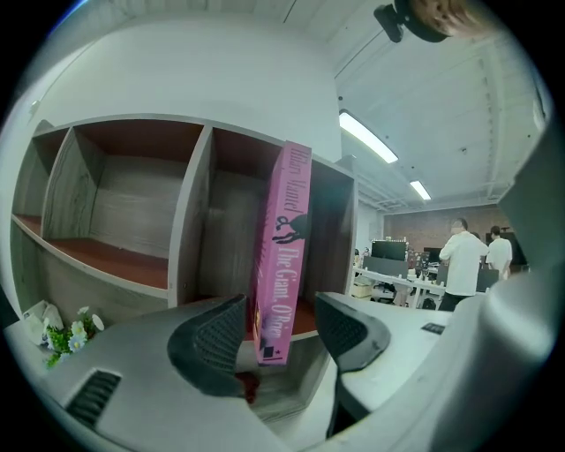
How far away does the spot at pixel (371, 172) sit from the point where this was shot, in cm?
~262.4 cm

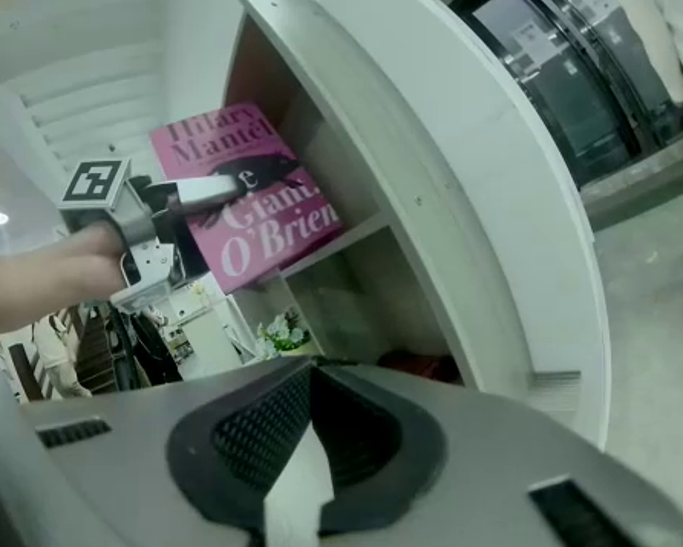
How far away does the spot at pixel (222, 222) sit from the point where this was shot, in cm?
~22.2 cm

